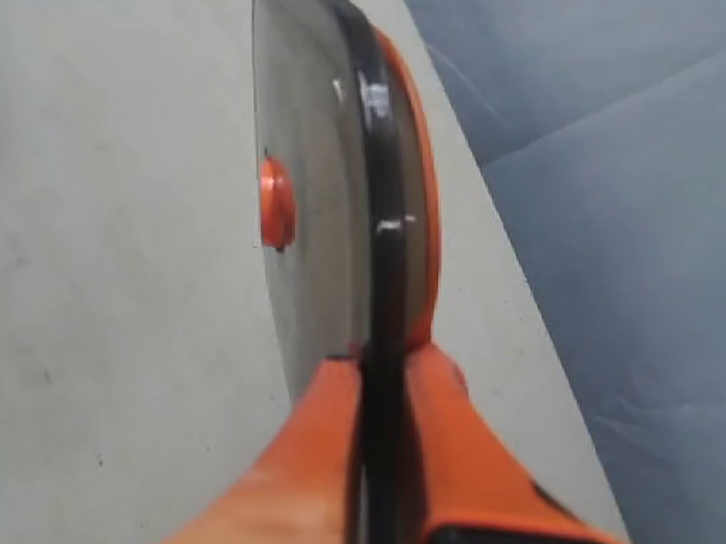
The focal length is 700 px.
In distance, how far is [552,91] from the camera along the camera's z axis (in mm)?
563

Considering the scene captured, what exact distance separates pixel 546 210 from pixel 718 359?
0.179 meters

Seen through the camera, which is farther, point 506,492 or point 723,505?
point 723,505

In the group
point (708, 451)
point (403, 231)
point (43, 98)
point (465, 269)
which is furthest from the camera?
point (708, 451)

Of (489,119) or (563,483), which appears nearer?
(563,483)

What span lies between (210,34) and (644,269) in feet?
1.238

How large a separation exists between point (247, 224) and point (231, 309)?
2.10 inches

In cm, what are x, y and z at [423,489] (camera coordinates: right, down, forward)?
(0.7, 2.4, 7.9)

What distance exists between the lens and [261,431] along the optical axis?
40.4 centimetres

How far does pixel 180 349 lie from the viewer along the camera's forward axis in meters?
0.388

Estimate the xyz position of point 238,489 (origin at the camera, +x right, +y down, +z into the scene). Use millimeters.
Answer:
(-13, 23, 79)

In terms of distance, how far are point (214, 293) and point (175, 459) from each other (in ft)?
0.296

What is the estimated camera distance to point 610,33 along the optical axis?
1.665ft

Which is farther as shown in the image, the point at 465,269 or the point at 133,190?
the point at 465,269

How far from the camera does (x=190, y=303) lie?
396 mm

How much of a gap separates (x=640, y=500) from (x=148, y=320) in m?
0.485

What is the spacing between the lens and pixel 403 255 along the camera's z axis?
104 mm

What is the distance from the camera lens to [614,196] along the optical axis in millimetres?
556

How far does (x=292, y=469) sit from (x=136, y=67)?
0.379 meters

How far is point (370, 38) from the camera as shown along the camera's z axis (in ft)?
0.365

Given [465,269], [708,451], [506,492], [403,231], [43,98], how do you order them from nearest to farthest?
1. [506,492]
2. [403,231]
3. [43,98]
4. [465,269]
5. [708,451]

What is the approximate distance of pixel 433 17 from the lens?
62.5cm

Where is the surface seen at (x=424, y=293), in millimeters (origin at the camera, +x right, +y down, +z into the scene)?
(10, 3, 108)
